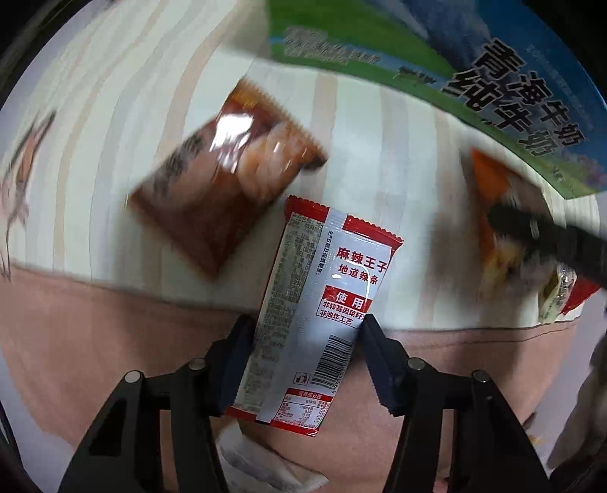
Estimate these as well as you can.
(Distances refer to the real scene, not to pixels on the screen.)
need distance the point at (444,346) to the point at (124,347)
7.6 in
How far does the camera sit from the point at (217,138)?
3.8 in
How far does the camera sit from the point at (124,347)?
3.7 in
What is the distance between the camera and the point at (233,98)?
3.8 in
